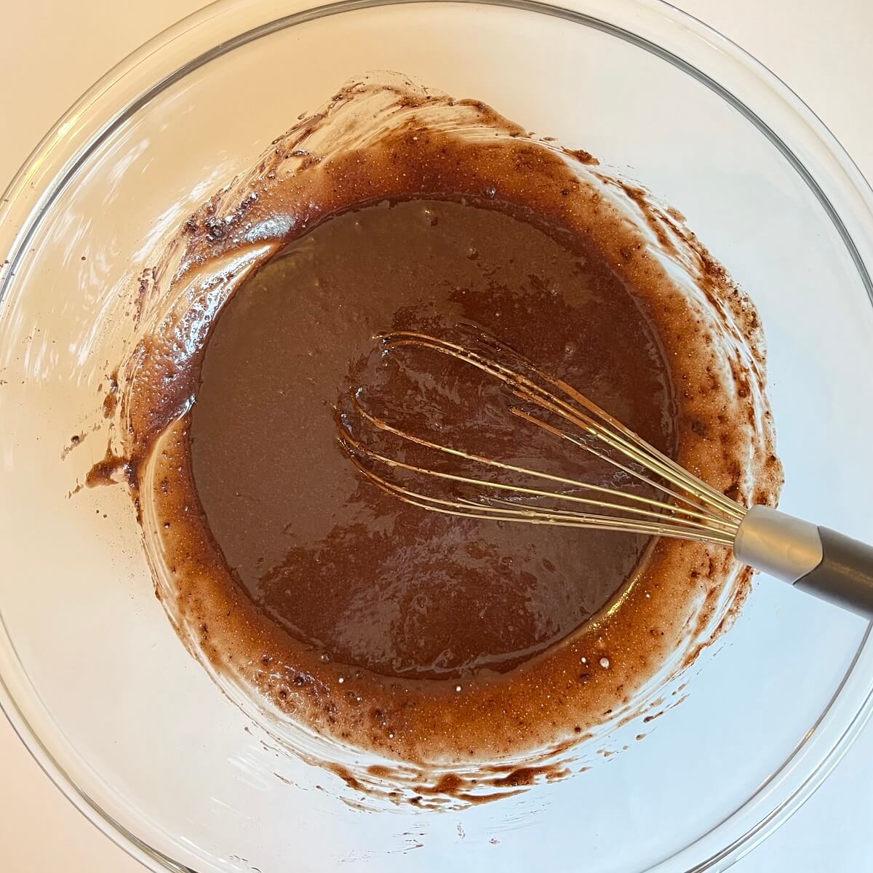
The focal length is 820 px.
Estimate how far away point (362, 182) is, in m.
0.254
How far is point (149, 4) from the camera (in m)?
0.229
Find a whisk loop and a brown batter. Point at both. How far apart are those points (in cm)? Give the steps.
Whisk loop: pixel (567, 493), depth ≈ 25.2 cm
Brown batter: pixel (364, 553), depth ≈ 25.4 cm
Offset in the image plane ≈ 6.6 cm
Depth offset = 25.4 − 25.2 = 0.2 cm
Distance = √(offset in the image plane² + depth offset²) = √(6.6² + 0.2²) = 6.6 cm
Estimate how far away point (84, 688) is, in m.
0.235
